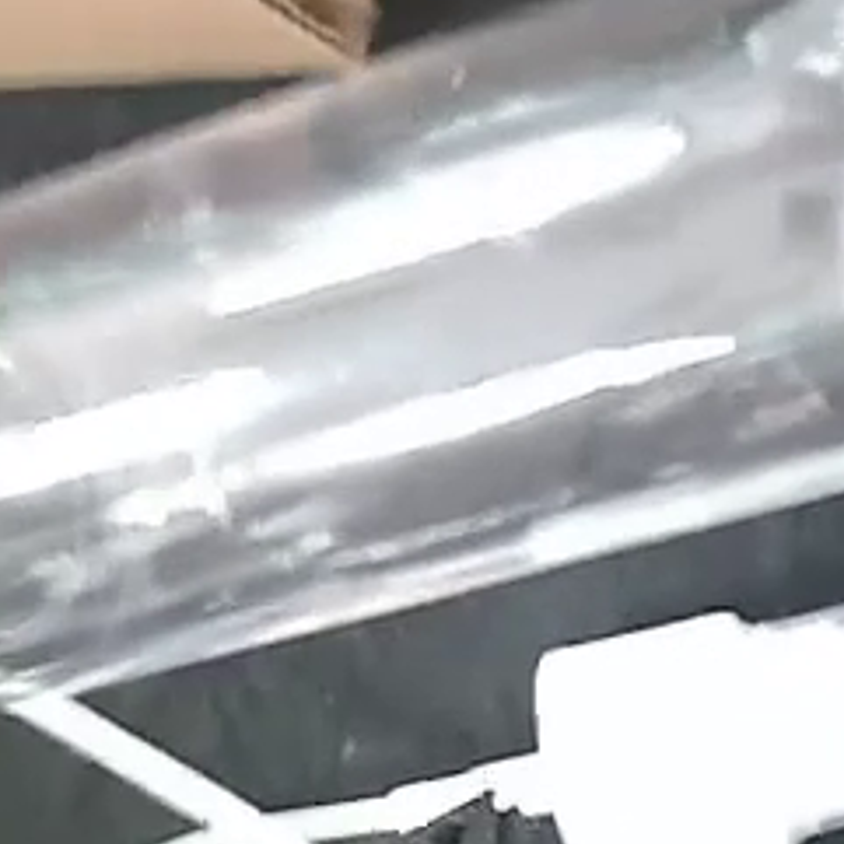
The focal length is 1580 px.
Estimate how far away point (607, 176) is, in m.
0.116
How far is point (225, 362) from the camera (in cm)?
12.2
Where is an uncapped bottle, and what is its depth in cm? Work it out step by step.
Pixel: (446, 309)
Endpoints: (460, 34), (631, 546)
Apparent span = sqrt((631 - 460)^2 + (546 - 34)^2) = 540 px
Physical span ≈ 4.1 cm
Distance from the camera = focal length * physical span / apparent span = 1580 * 4.1 / 540 = 12.0 cm
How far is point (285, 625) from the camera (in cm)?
13.5
